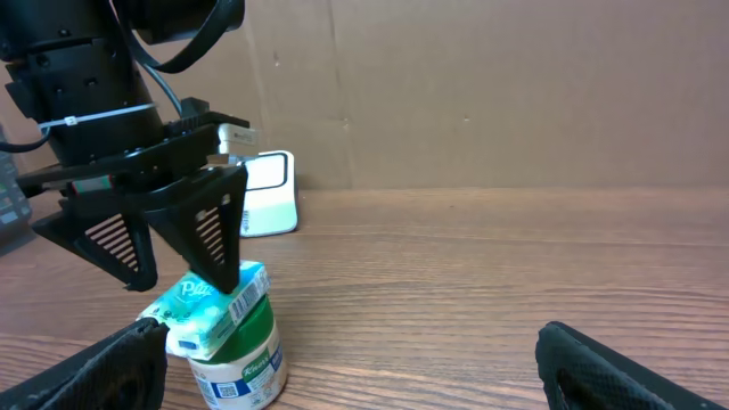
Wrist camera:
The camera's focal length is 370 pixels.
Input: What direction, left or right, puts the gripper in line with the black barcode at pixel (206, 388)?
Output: left
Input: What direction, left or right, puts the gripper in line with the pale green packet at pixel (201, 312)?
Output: left
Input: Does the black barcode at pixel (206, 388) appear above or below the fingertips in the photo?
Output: below
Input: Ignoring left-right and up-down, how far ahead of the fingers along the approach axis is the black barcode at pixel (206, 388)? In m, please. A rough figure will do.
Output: 0.11
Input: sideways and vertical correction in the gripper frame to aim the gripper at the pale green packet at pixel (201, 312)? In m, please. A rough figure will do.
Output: left by 0.10; down by 0.08
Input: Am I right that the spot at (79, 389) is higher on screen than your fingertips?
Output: no
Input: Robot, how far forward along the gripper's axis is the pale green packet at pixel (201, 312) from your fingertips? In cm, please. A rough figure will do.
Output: 10
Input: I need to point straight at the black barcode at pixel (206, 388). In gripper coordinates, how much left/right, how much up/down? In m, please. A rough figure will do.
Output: left by 0.11; down by 0.15
